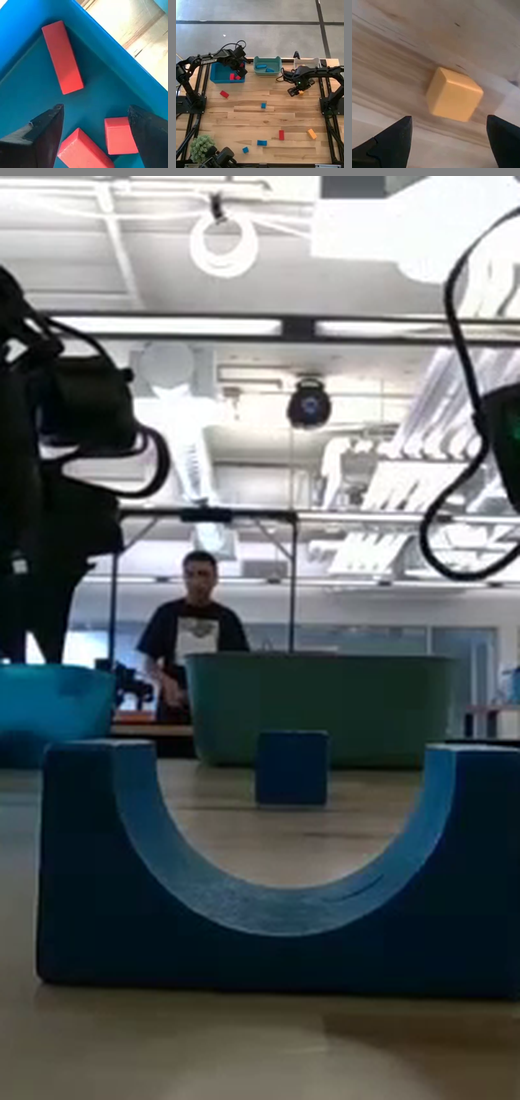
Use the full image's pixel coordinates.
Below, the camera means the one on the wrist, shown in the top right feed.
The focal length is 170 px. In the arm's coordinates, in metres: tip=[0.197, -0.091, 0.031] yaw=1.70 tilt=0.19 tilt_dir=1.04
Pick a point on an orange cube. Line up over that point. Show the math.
Orange cube: at (454, 94)
Spot straight below the gripper: (446, 110)
Error right in the image: about 0.005 m
Error up in the image: about 0.013 m
Image right, in the arm's axes = (cos(yaw), sin(yaw)) = (cos(1.70), sin(1.70)) = (-0.129, 0.992)
Image up, in the arm's axes = (-sin(yaw), cos(yaw)) = (-0.992, -0.129)
Move = error right * image right + error up * image up = 0.005 * (-0.129, 0.992) + 0.013 * (-0.992, -0.129) = (-0.014, 0.003) m
New position = tip + move = (0.197, -0.091) + (-0.014, 0.003) = (0.183, -0.088) m
Length of the move = sqrt((-0.014)^2 + 0.003^2) = 0.014 m
Lined up to begin with (within 0.02 m)? 0.014 < 0.02, so yes
